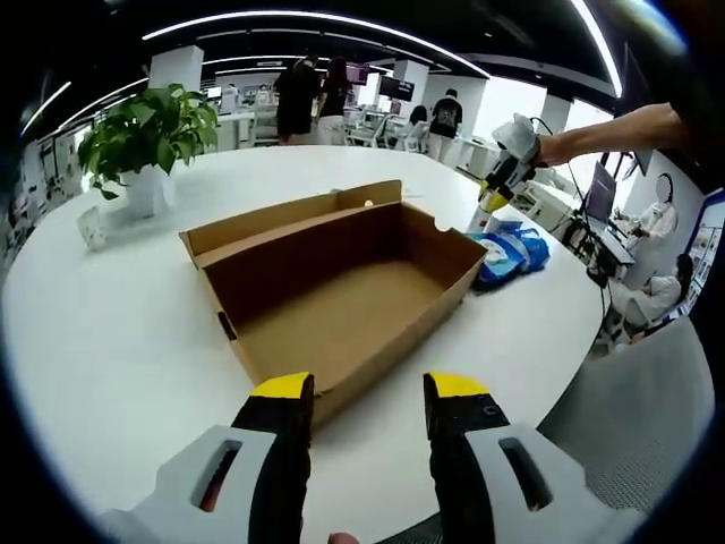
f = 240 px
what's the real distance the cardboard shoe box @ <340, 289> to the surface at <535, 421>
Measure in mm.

Approx. 307 millimetres

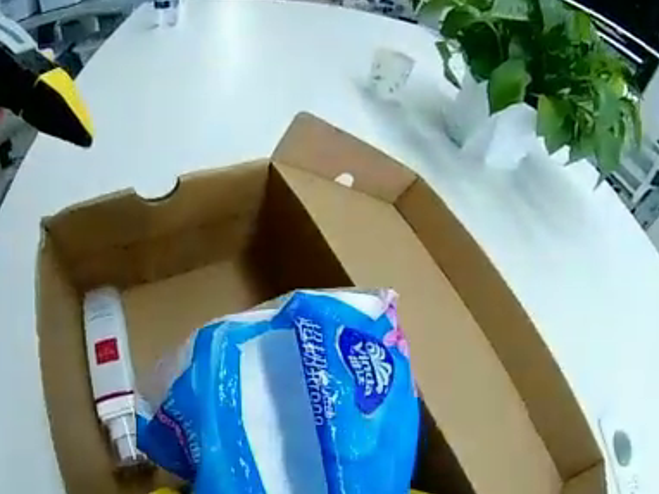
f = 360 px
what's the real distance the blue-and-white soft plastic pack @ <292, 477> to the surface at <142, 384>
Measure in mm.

Approx. 179 millimetres

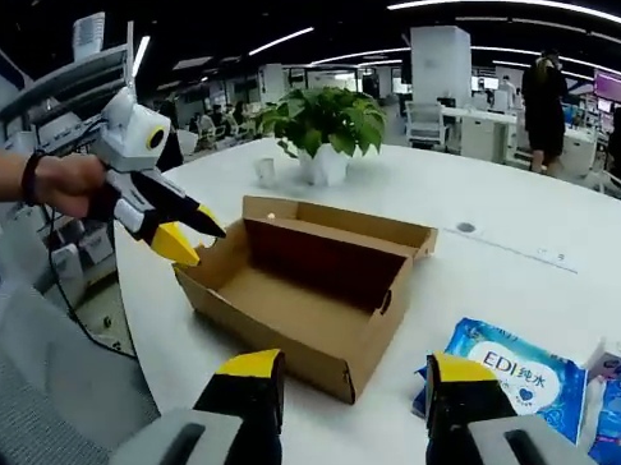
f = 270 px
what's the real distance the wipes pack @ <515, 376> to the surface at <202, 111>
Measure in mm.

Approx. 6537 millimetres

